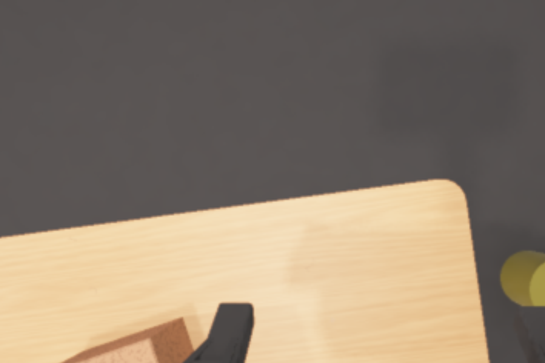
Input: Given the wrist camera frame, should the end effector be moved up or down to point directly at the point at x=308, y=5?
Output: Up, in the image.
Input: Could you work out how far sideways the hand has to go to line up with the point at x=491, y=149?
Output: Looks like 60 millimeters right.
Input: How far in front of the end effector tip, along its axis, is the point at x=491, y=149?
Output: About 131 millimeters.
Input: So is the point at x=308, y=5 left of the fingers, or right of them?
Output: From what I can see, left.
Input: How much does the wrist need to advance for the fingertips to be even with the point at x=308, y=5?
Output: It's 163 millimeters.
